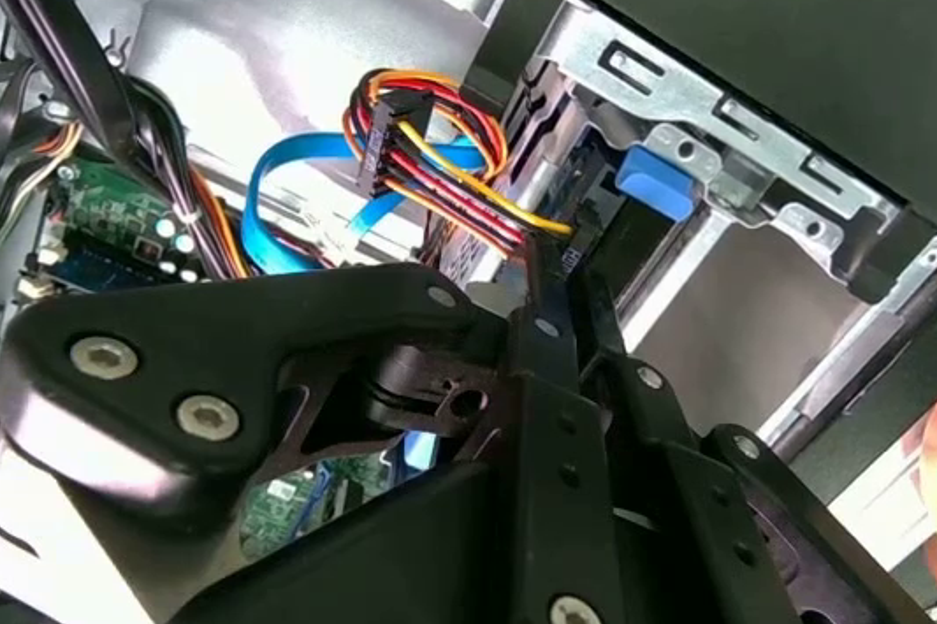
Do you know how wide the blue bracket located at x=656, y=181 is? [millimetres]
10 mm
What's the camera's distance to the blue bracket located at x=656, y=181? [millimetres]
143 mm
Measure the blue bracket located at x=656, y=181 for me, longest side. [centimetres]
1.8 cm
